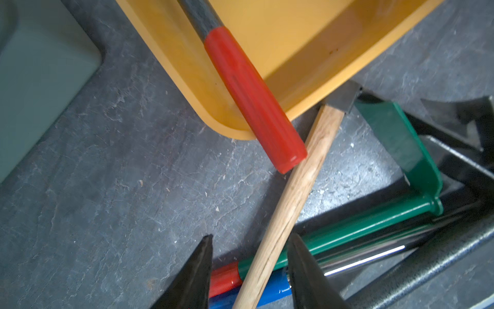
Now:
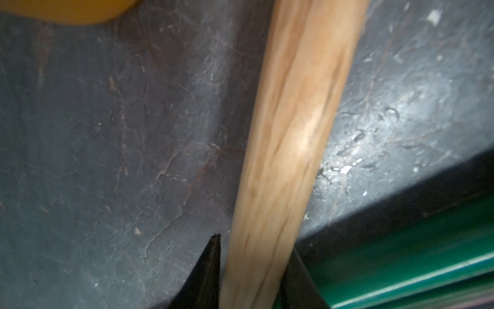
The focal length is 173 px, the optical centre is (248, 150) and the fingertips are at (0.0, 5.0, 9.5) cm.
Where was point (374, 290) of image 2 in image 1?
[328, 241]
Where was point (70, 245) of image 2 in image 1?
[172, 213]
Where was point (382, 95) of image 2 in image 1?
[336, 166]
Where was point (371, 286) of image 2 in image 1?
[327, 240]
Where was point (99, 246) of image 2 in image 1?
[190, 216]
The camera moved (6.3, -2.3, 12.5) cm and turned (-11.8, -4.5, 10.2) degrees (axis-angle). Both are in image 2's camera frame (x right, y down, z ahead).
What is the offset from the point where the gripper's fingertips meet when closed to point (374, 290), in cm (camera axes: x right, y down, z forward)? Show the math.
In image 1: (328, 241)
Lens distortion: small
With the camera's turn undone = (328, 241) rotated by (11.8, 4.5, -10.2) degrees = (350, 187)
Disparity in y = 187 - 290 = -103 px
Pixels from centre = 187 - 150 = 37 px
Depth = (focal length * move down - pixels from centre * move ahead) / disparity = (173 * (-2.3) - 37 * 12.5) / (-103) = (-397.9 - 462.5) / (-103) = -860.4 / (-103) = 8.4 cm
Right of the camera ~ 6.1 cm
Down from the camera ~ 6.3 cm
From the fingertips = (right, down, depth) - fingertips = (6.1, 6.3, 8.4) - (0.0, 5.0, 9.5) = (6.1, 1.3, -1.1) cm
Between the fingers? no
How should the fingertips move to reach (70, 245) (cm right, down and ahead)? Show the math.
In image 1: (172, 213)
Lens distortion: small
With the camera's turn undone = (172, 213) rotated by (11.8, 4.5, -10.2) degrees = (200, 184)
Disparity in x = 200 - 70 = 130 px
Pixels from centre = 200 - 248 = -48 px
Depth = (focal length * move right - pixels from centre * move ahead) / disparity = (173 * 6.3 - (-48) * 12.5) / 130 = (1089.9 - (-600)) / 130 = 1689.9 / 130 = 13.0 cm
Right of the camera ~ -13.5 cm
Down from the camera ~ 6.7 cm
From the fingertips = (right, down, depth) - fingertips = (-13.5, 6.7, 13.0) - (0.0, 5.0, 9.5) = (-13.5, 1.7, 3.5) cm
Between the fingers? no
